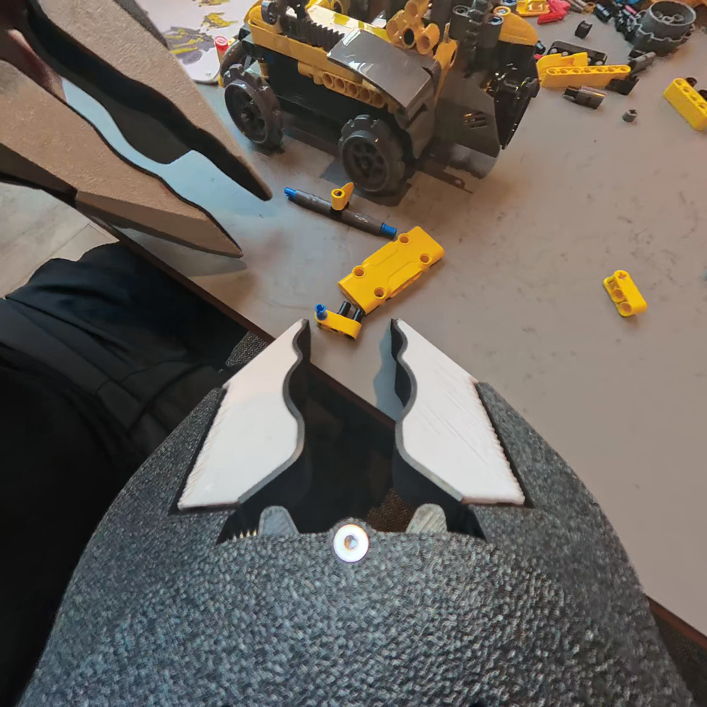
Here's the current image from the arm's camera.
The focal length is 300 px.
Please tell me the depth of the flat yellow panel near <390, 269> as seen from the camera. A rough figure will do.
0.16 m
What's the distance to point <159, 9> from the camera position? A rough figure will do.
0.24 m
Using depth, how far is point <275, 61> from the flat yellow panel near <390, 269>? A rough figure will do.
0.14 m
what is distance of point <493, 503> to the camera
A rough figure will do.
0.06 m
